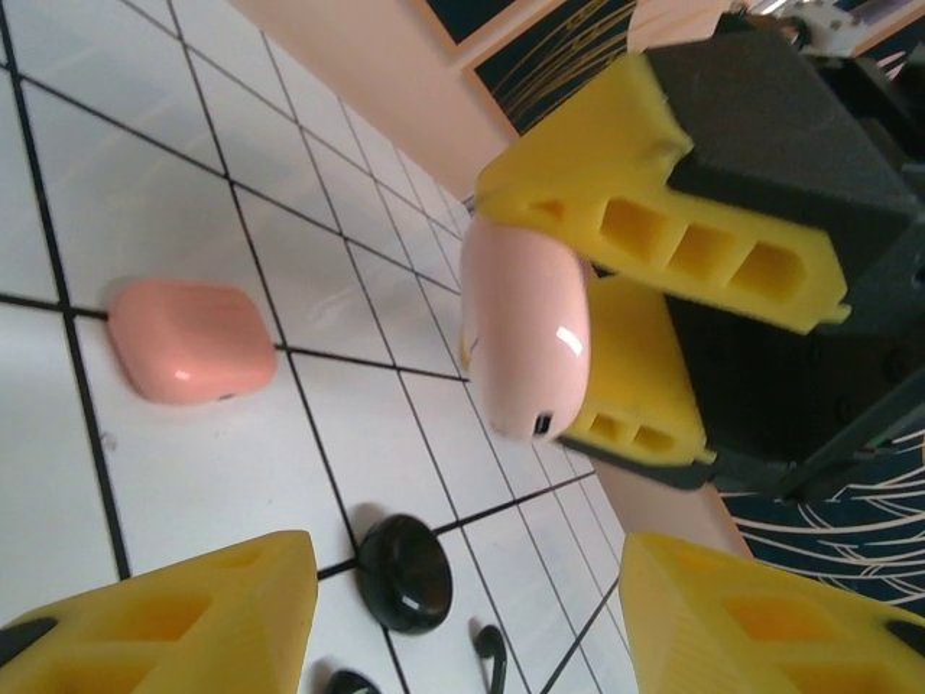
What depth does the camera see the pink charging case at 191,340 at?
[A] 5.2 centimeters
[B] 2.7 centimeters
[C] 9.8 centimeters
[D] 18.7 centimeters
D
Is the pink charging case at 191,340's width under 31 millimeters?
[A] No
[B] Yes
A
